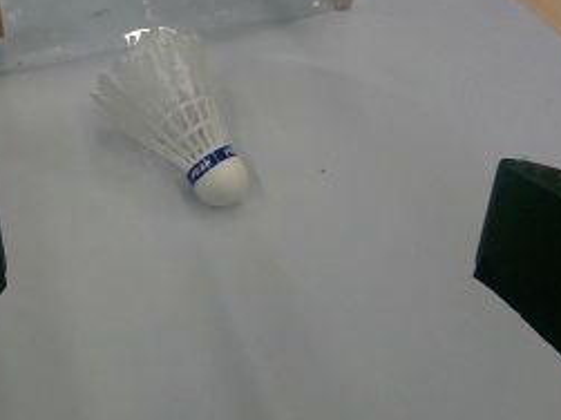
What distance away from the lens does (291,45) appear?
0.303 metres

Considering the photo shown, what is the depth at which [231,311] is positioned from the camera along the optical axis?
211 mm

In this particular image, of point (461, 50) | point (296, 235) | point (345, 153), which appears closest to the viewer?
point (296, 235)

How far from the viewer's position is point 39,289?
19.9 cm

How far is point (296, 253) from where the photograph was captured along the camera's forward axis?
23.1cm

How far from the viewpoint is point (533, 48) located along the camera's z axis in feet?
1.102

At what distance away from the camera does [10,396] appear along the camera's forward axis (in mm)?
177

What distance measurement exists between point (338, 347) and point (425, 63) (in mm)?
190

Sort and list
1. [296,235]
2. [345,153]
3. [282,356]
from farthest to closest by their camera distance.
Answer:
[345,153], [296,235], [282,356]

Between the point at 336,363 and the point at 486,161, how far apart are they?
143mm

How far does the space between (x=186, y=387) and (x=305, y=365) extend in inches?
1.93

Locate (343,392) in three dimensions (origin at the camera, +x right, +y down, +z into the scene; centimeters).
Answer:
(2.4, 7.3, 20.3)

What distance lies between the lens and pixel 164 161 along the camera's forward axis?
243 mm

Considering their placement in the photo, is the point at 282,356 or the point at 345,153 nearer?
the point at 282,356

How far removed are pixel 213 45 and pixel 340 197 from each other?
125 mm

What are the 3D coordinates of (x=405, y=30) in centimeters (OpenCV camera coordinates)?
(8.0, -11.8, 32.7)

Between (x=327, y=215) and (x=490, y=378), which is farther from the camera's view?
(x=327, y=215)

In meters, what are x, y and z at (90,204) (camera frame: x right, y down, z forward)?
(-0.091, -0.003, 0.223)

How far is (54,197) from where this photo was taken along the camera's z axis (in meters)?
0.222

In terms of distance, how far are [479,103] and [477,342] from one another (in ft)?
0.477

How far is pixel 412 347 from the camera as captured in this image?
0.219 meters

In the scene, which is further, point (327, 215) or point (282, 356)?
point (327, 215)

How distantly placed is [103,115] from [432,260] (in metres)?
0.173
